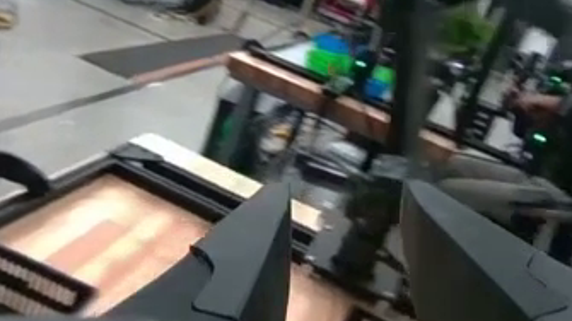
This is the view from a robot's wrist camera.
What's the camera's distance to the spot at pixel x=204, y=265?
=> The spot at pixel x=204, y=265 sits about 0.071 m away.
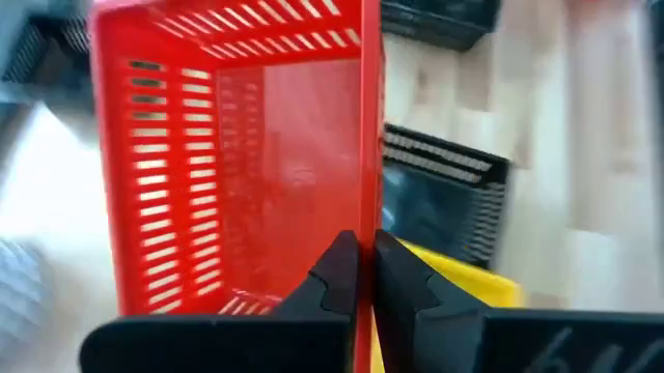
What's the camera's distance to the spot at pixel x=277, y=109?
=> The spot at pixel x=277, y=109 sits about 0.164 m away.
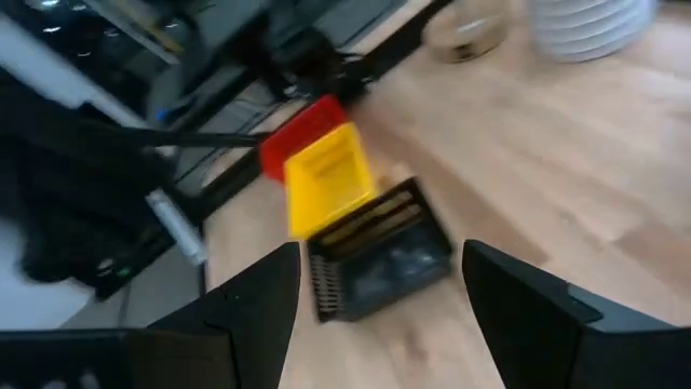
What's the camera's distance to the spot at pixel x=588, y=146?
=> The spot at pixel x=588, y=146 sits about 0.368 m away.
